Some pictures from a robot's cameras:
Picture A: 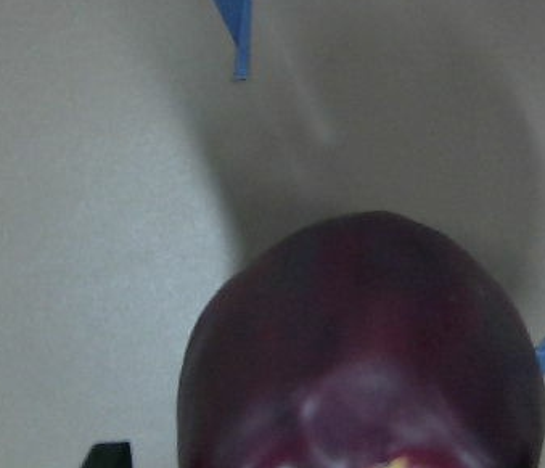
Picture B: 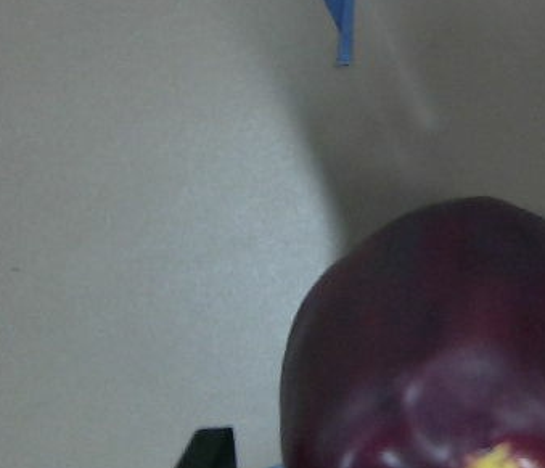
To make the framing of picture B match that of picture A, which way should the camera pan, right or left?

Right

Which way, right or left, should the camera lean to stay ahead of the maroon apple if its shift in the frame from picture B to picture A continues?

Left

